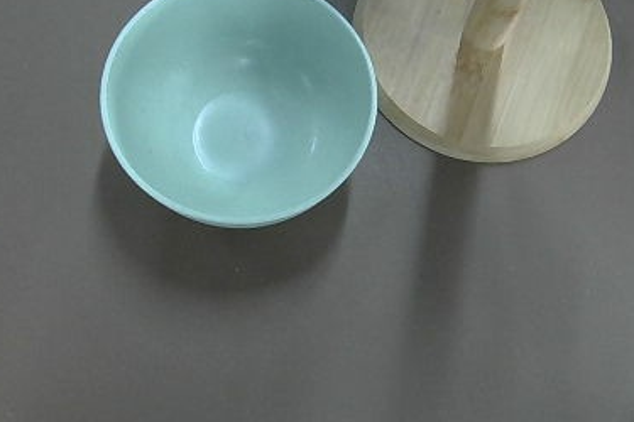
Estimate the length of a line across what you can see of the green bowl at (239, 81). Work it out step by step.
True size ≈ 13.3 cm
Opposite edges: (102, 100), (376, 100)
Size in pixels = 376 − 102 = 274 px
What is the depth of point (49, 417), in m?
0.387
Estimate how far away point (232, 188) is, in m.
0.413
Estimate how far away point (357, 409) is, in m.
0.395
